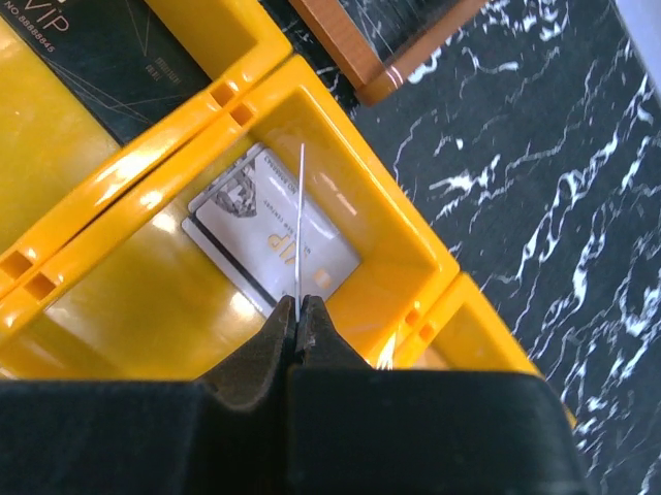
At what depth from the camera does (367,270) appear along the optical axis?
0.253 meters

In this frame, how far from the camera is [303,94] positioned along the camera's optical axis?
171mm

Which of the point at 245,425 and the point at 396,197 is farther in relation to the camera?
the point at 396,197

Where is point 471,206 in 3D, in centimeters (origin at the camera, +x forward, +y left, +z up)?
(30.8, -9.6, 2.8)

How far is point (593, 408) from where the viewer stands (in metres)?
0.367

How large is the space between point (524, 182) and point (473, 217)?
2.09 inches

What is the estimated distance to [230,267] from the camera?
0.774 feet

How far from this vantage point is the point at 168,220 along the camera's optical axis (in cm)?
22.4

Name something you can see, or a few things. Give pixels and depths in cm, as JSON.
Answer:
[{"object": "card", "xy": [300, 217], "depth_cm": 24.2}]

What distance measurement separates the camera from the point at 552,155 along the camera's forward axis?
1.108 ft

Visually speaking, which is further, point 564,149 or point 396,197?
point 564,149

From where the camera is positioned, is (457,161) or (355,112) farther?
(457,161)

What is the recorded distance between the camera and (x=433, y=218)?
295 mm

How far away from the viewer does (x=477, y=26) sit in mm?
305

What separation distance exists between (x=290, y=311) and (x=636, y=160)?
1.247 ft

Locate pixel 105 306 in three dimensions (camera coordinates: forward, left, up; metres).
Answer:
(0.216, 0.110, -0.029)

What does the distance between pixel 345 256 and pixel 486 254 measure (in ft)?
0.378

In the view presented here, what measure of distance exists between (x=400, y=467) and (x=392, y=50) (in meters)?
0.280
